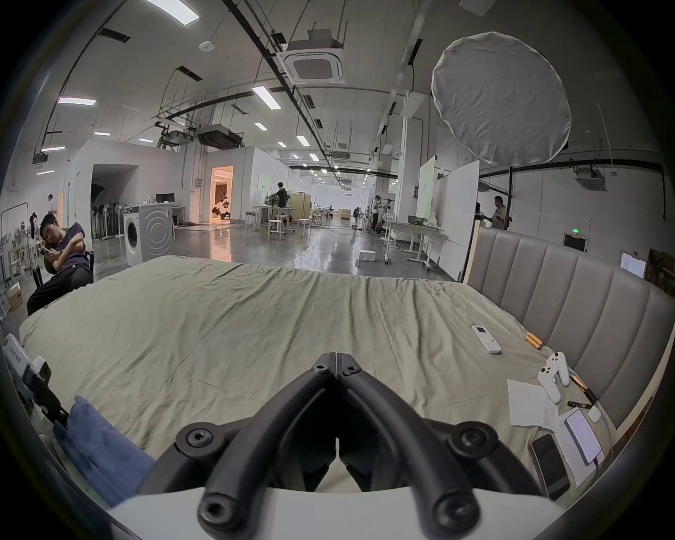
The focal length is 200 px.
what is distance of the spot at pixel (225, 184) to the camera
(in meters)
roughly 6.390m
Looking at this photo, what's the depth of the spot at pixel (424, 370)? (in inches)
roughly 15.5in
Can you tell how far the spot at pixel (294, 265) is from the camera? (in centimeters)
roughly 292.2cm
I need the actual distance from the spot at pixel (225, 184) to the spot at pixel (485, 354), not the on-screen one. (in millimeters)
roughly 8367mm
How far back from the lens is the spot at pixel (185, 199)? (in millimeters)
roughly 5542mm
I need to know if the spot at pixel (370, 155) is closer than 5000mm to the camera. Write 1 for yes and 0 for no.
0
